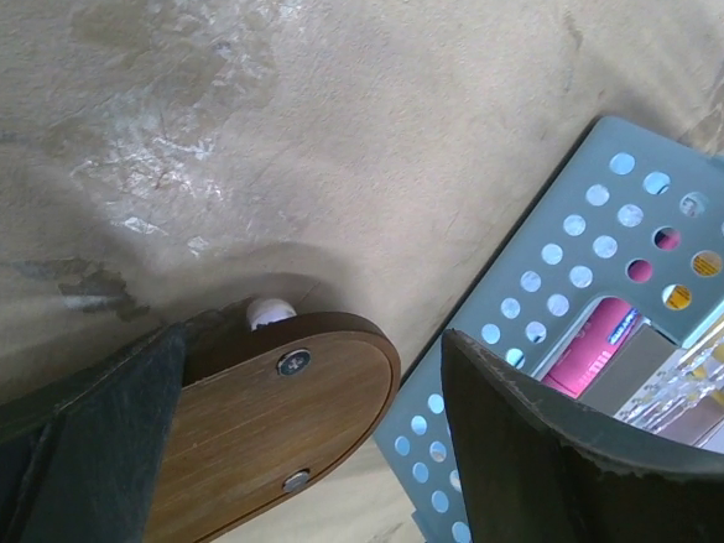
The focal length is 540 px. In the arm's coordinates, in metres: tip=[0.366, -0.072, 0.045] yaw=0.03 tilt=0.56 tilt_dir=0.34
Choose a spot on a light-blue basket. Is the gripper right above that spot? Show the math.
Light-blue basket: pixel (637, 187)
Where the gripper would land: (256, 263)
Error right in the picture ≈ 0.141 m
Error up in the picture ≈ 0.006 m
Picture right, in the arm's axes = (cos(yaw), sin(yaw)) = (cos(0.03), sin(0.03)) = (1.000, 0.030)
Picture up, in the arm's axes = (-sin(yaw), cos(yaw)) = (-0.030, 1.000)
Move = error right × picture right + error up × picture up = 0.141 × (1.000, 0.030) + 0.006 × (-0.030, 1.000) = (0.141, 0.010) m
Goal = tip + move = (0.366, -0.072) + (0.141, 0.010) = (0.507, -0.062) m
Length of the move = √(0.141² + 0.010²) = 0.141 m
Lined up (within 0.02 m)? 0.141 ≥ 0.02, so no
